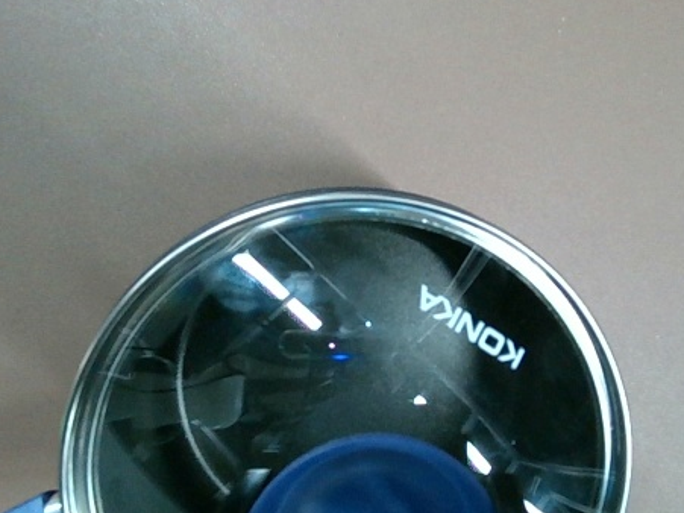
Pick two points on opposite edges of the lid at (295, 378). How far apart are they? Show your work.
Physical size ≈ 16.0 cm
Edges: (77, 383), (616, 371)
Apparent size = √((616 − 77)² + (383 − 371)²) = 539 px
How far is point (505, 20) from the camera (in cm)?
24.7
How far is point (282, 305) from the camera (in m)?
0.197
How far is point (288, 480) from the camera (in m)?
0.140
